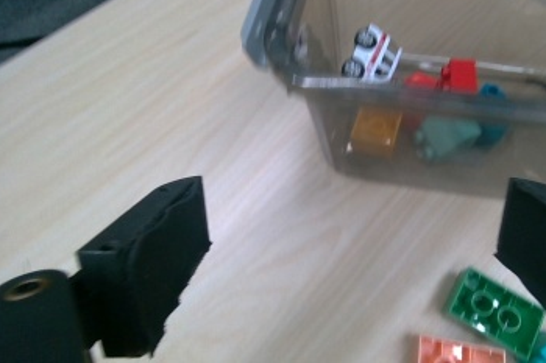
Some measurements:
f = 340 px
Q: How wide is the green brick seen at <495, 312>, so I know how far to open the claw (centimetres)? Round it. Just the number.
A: 3
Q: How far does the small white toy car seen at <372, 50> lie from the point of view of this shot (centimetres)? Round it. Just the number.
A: 26
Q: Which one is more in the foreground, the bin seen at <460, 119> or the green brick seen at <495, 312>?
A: bin
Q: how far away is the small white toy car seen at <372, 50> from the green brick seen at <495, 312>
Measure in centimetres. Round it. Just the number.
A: 20
